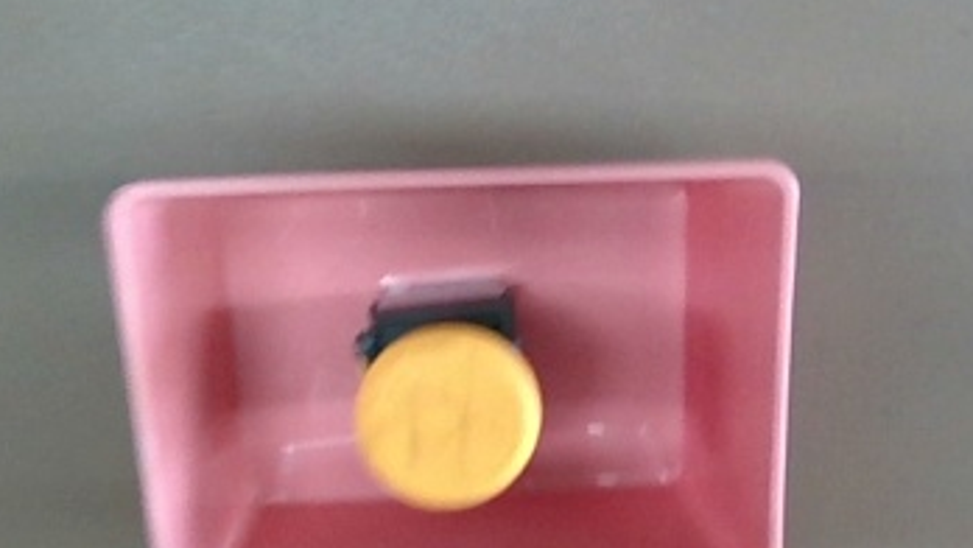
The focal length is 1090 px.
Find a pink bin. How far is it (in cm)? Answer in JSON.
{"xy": [638, 527], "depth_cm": 29.8}
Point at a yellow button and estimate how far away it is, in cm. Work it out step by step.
Pixel: (445, 401)
Edges: (356, 415), (541, 415)
Size in the image = 541 - 356 = 185 px
Physical size: about 3.8 cm
Depth = focal length * physical size / size in the image = 1090 * 3.8 / 185 = 22.4 cm
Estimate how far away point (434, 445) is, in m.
0.23
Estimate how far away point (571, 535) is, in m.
0.29
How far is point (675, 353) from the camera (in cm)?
31.0
